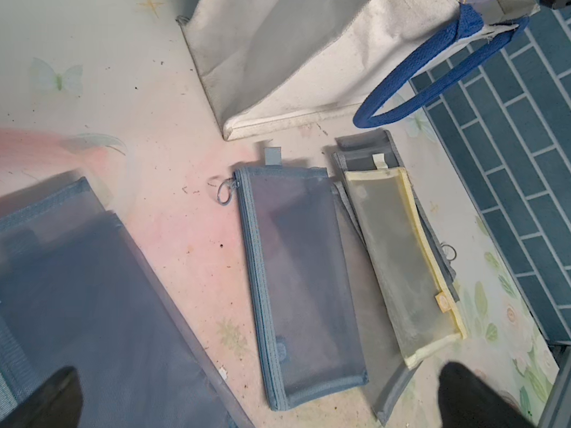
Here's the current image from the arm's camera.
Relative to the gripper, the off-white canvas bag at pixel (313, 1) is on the right.
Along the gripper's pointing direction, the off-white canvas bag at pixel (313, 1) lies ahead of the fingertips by 27.5 centimeters.
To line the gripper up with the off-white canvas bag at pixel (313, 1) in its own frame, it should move 4.6 centimeters right and 6.4 centimeters up.
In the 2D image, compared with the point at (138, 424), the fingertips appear higher.
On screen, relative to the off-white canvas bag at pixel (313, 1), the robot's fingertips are lower.
